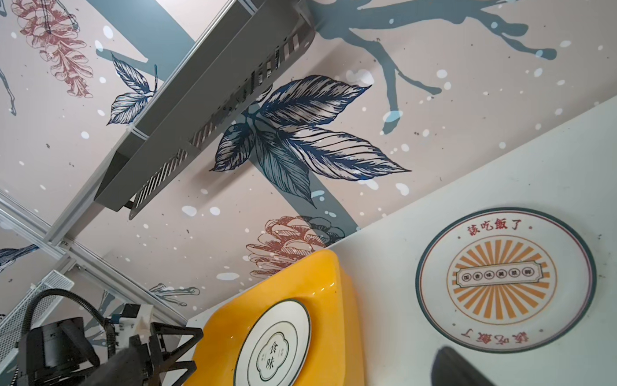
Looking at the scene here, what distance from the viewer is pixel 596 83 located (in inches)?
17.39

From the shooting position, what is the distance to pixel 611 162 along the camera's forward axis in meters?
0.38

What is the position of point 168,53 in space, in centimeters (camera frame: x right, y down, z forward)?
(-23.3, -21.5, 47.0)

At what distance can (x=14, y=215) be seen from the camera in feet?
2.15

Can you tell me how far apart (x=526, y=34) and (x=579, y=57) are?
3.10 inches

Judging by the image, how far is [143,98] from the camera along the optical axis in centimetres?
51.5

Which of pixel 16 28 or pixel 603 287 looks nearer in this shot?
pixel 603 287

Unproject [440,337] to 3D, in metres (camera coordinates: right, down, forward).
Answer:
(0.156, 0.163, 0.371)

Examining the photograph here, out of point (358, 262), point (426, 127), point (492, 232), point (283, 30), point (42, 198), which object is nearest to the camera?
point (283, 30)

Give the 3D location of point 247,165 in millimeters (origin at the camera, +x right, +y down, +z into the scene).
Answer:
(-122, -51, 575)

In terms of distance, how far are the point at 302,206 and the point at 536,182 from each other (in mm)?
375

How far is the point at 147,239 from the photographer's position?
28.03 inches

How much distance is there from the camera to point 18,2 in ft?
1.45

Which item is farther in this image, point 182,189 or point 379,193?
point 182,189

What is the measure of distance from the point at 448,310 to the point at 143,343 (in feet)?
1.36

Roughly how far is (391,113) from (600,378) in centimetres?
36.8

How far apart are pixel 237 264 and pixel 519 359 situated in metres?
0.57

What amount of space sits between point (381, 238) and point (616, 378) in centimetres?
31.7

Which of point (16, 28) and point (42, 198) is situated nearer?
point (16, 28)

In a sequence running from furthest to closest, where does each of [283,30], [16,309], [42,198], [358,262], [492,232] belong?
[42,198] → [16,309] → [358,262] → [492,232] → [283,30]

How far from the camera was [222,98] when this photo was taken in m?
0.33

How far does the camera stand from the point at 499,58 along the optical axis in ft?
1.44

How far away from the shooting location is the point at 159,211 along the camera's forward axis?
0.66m
